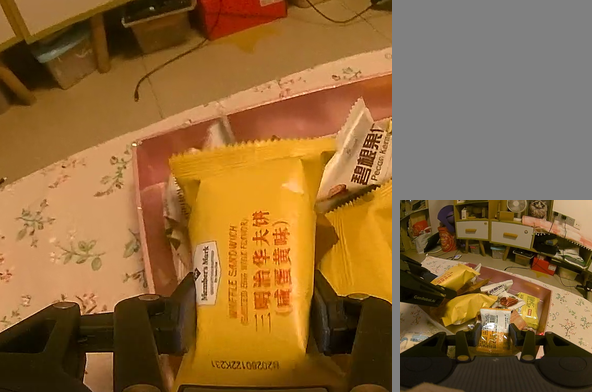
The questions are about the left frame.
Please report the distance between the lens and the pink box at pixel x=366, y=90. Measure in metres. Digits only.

0.246

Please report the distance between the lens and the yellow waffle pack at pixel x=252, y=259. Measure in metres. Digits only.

0.128

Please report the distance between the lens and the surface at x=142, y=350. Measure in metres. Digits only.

0.078

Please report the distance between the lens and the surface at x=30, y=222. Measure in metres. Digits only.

0.297

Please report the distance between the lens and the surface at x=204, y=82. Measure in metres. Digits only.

0.871

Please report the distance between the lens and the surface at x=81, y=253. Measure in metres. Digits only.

0.269

